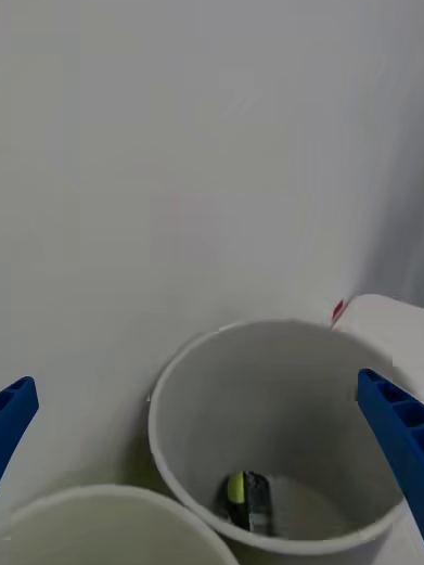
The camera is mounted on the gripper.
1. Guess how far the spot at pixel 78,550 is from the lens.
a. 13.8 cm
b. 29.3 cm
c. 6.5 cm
b. 29.3 cm
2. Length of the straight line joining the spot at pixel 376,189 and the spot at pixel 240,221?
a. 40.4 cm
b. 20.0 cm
a. 40.4 cm
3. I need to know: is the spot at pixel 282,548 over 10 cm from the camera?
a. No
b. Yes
b. Yes
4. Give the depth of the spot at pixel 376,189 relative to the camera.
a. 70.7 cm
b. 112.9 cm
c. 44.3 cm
a. 70.7 cm
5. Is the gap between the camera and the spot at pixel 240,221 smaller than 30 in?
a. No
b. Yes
b. Yes
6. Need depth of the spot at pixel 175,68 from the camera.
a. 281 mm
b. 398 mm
a. 281 mm
